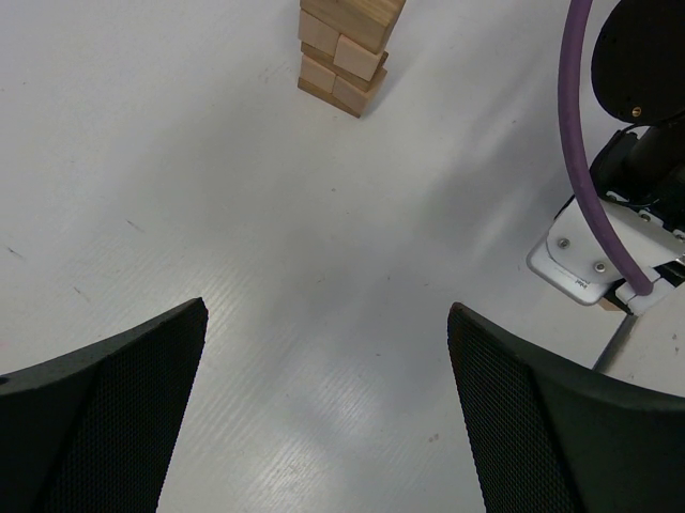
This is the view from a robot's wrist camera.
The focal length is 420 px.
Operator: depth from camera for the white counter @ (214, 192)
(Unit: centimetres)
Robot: 34.0 cm
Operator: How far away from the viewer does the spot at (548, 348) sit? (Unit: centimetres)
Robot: 37.1 cm
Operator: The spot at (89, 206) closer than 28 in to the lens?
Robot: yes
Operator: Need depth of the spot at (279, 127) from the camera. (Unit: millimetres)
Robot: 353 mm
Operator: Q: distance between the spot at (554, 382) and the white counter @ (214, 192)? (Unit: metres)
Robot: 0.307 m
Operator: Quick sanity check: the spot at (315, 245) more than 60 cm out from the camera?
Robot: no
